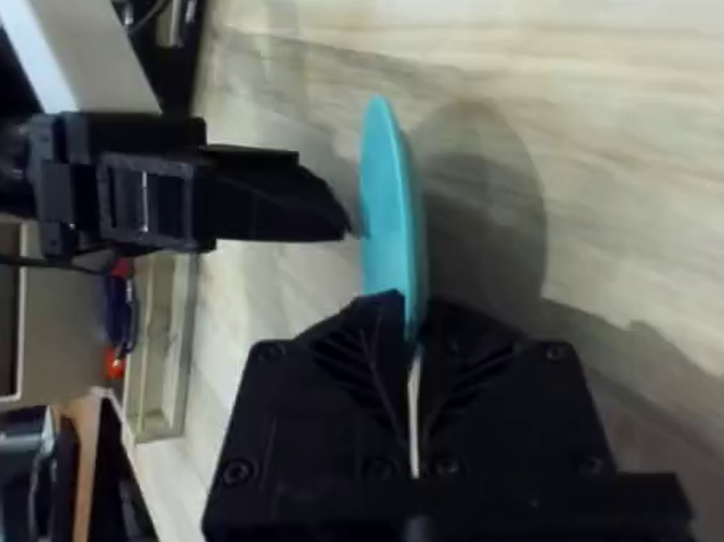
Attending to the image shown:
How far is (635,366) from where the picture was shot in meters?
0.174

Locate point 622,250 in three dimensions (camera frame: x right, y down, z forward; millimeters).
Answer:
(82, -6, 177)

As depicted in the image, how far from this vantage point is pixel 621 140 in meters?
0.176

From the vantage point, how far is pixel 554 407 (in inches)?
5.61

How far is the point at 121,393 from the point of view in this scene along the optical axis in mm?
590

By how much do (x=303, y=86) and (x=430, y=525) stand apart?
0.965 feet

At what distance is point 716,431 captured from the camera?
0.154 m

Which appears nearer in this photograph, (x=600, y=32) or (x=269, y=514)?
(x=269, y=514)

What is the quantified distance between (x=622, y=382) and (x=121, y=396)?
52.6cm

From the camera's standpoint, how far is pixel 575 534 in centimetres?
10.3

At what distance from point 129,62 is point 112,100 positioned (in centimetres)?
3.0

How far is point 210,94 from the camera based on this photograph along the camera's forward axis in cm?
48.1

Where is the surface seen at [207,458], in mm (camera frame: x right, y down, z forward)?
(-127, 156, 496)

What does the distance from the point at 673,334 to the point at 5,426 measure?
1.979 metres

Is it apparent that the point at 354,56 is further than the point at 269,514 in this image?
Yes

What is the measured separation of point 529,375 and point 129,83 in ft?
0.832

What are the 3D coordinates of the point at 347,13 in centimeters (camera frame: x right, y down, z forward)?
(-0.7, -13.7, 30.8)

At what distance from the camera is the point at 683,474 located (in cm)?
16.2

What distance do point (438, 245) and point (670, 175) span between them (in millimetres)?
105

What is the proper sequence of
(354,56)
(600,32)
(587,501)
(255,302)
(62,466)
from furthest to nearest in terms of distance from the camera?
(62,466) > (255,302) > (354,56) > (600,32) > (587,501)

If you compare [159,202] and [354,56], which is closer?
[159,202]

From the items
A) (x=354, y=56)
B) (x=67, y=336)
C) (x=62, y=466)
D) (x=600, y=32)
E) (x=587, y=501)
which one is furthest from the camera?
(x=62, y=466)

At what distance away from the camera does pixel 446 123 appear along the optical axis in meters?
0.245
